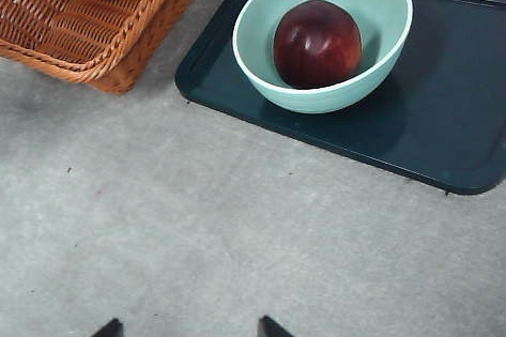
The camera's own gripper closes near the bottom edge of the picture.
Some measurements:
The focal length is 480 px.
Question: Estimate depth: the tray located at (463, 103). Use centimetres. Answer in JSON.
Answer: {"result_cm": 33.5}

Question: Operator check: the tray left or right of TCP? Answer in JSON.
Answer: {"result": "right"}

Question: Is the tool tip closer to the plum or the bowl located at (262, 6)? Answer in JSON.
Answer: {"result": "plum"}

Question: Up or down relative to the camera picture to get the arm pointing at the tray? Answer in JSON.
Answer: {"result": "up"}

